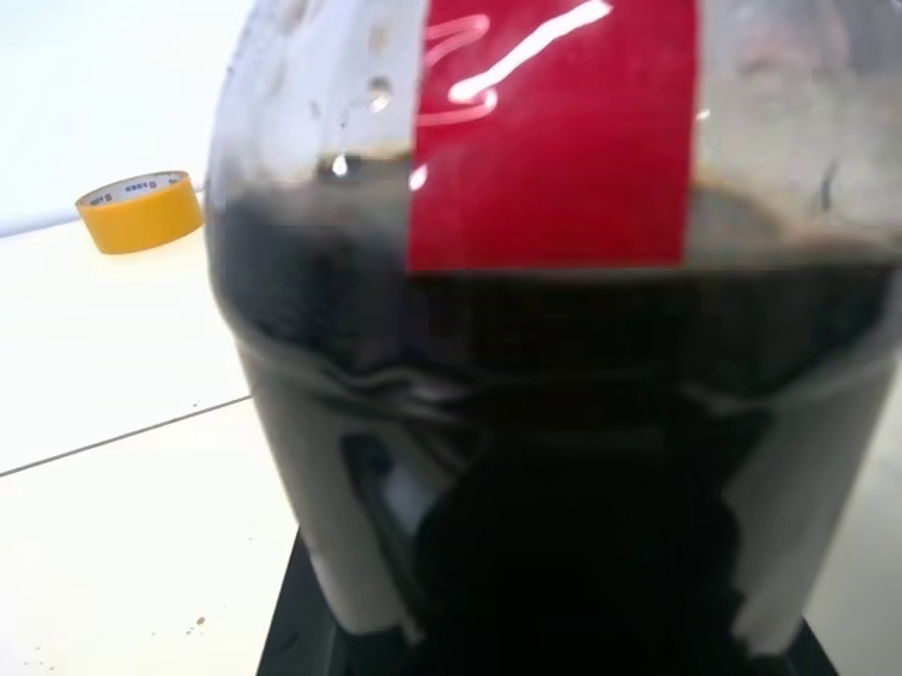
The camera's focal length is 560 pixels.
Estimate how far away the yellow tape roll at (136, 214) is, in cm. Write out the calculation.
Actual size ≈ 8.1 cm
Opposite edges: (88, 228), (196, 197)
Apparent size = √((196 − 88)² + (228 − 197)²) = 112 px
Depth = focal length × actual size / apparent size = 560 × 8.1 / 112 = 40.5 cm
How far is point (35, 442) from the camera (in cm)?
24.2
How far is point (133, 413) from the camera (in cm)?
24.9
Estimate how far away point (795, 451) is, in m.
0.103
